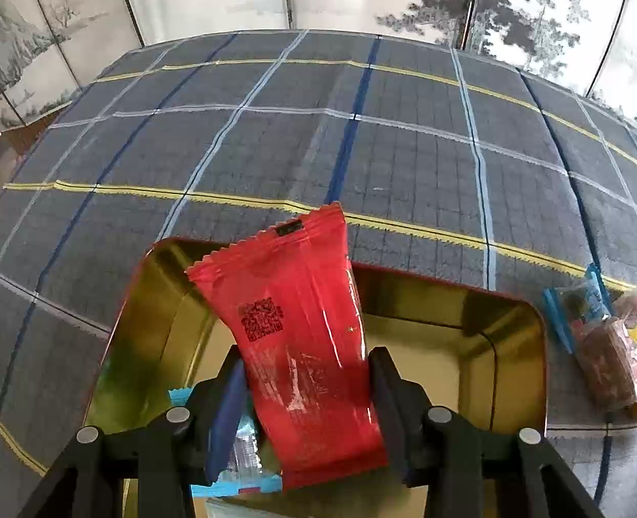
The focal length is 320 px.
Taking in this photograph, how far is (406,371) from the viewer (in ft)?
0.48

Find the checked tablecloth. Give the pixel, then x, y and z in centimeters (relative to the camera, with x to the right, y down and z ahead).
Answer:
(311,129), at (-0.5, -10.5, 24.2)

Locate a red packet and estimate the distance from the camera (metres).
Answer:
[298,336], 0.111 metres

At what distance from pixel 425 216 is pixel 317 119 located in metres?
0.13

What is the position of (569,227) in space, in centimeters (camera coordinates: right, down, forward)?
(19.6, -2.7, 18.9)

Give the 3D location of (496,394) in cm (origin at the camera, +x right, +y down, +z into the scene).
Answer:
(8.9, 6.6, 12.9)

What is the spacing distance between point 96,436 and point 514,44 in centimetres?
105.0

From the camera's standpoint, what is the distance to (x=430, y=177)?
212mm

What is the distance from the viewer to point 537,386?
97mm

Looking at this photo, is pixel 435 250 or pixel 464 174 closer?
pixel 435 250

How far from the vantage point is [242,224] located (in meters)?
0.20

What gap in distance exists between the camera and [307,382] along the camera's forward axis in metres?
0.11

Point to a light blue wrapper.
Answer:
(236, 459)

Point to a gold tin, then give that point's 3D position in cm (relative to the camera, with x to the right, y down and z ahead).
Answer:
[512, 377], at (9.0, 5.3, 11.9)

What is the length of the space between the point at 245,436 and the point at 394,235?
0.449 ft

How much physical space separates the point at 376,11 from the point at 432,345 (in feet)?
2.91

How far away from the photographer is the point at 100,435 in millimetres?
60

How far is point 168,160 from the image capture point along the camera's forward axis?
233 mm

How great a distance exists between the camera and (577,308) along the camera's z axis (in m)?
0.14

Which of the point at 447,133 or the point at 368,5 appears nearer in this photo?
the point at 447,133
